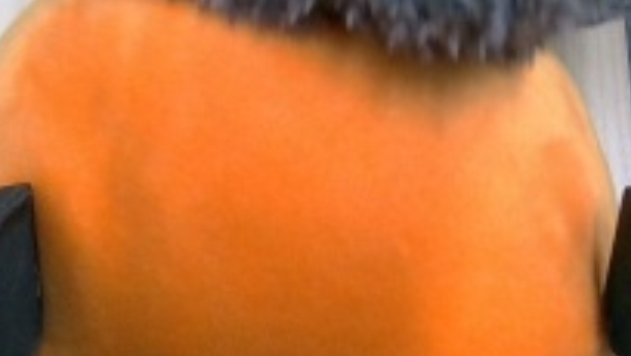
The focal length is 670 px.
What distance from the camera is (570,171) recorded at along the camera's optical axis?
9.2cm

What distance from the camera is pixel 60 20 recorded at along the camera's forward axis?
0.085 m

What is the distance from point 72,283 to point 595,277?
0.072 m

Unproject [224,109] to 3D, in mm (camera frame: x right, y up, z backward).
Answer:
(-11, 8, -82)

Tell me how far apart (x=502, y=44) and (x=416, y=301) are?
0.107 ft

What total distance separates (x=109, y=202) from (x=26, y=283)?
1.5cm

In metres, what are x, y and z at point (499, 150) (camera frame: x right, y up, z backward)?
(0.023, 0.003, -0.086)

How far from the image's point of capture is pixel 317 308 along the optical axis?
3.30 inches

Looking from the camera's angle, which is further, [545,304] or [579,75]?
[579,75]

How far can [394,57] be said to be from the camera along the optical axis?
0.082 metres

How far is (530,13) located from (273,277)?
43 millimetres

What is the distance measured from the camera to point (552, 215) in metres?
0.090

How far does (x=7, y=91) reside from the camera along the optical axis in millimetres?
88

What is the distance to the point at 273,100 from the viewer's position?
0.081 m

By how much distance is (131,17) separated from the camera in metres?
0.083

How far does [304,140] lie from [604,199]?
46 millimetres

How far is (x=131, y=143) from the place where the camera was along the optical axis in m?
0.084

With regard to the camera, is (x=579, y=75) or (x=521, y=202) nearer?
(x=521, y=202)

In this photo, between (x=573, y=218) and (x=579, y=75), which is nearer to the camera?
(x=573, y=218)

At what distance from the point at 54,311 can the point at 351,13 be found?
5.6 cm

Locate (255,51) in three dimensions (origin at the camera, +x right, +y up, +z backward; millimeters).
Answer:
(-7, 15, -81)
